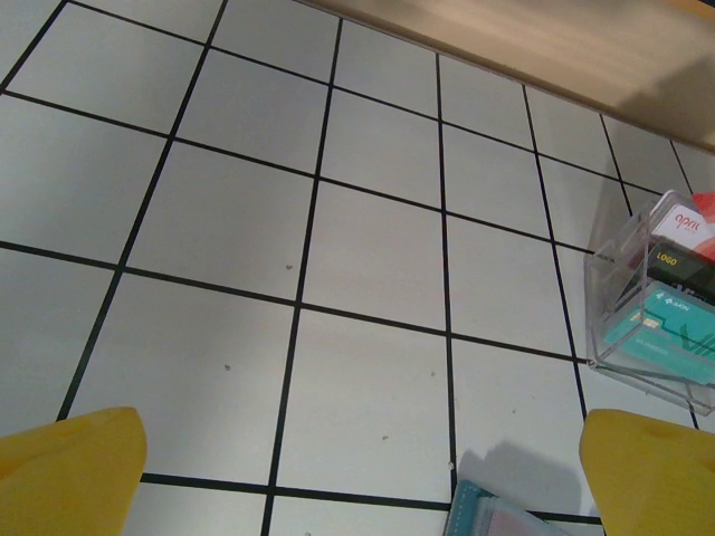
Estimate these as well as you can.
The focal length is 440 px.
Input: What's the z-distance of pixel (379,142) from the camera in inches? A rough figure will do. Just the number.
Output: 14
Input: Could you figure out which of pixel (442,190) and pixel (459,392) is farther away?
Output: pixel (442,190)
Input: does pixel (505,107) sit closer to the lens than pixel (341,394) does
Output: no
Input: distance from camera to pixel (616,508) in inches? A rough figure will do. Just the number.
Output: 3
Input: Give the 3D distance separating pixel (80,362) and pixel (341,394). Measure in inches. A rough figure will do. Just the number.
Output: 5
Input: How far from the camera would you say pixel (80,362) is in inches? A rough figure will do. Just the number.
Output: 8
